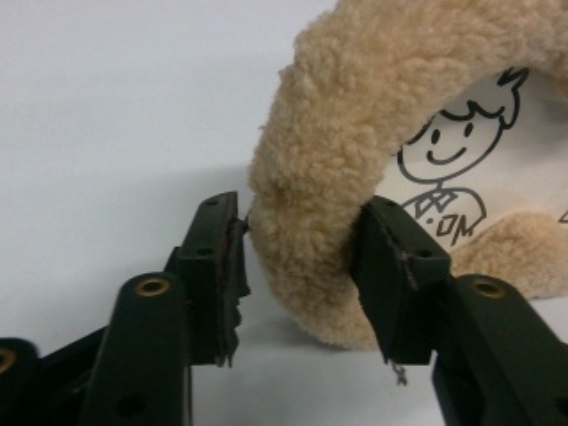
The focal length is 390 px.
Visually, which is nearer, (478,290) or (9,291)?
(478,290)

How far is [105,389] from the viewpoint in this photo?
1.94 inches

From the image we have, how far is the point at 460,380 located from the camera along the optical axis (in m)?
0.069

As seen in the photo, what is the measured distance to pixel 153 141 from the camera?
0.673 feet

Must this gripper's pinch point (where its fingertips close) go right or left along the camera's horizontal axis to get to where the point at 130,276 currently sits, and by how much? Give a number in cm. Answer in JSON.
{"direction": "left", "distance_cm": 6.6}

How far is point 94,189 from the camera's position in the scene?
0.180m

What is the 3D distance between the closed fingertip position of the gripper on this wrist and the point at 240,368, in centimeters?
5.9

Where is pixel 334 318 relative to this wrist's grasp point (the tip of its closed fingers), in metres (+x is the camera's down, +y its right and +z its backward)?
(0.023, 0.012, 0.000)

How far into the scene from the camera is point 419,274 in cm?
7.6

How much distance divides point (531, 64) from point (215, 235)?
0.266ft

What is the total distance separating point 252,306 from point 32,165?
5.13 inches

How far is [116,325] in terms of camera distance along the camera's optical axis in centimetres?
6.0

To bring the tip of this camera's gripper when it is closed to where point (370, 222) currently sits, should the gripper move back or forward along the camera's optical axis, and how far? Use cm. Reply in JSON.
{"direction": "back", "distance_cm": 2.1}

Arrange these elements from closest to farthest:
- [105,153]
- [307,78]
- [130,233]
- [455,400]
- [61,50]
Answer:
1. [455,400]
2. [307,78]
3. [130,233]
4. [105,153]
5. [61,50]

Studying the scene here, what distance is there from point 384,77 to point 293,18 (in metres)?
0.263

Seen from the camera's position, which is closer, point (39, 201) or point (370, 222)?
point (370, 222)

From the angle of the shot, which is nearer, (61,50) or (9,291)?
(9,291)

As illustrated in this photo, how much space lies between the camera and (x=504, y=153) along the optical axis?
0.118 m

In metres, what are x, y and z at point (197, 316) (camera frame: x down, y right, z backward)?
(0.021, -0.018, -0.078)

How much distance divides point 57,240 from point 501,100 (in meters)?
0.169

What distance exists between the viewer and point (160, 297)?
68 millimetres

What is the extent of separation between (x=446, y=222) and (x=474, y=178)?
0.057 feet

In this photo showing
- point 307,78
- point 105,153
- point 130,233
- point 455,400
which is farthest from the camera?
point 105,153

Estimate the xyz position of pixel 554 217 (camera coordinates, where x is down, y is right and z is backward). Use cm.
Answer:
(0.2, 9.9, -14.7)

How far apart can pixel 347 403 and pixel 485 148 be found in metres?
0.097

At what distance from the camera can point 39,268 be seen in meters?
0.151

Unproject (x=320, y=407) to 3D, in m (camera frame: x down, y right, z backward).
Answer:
(0.068, 0.013, -0.136)
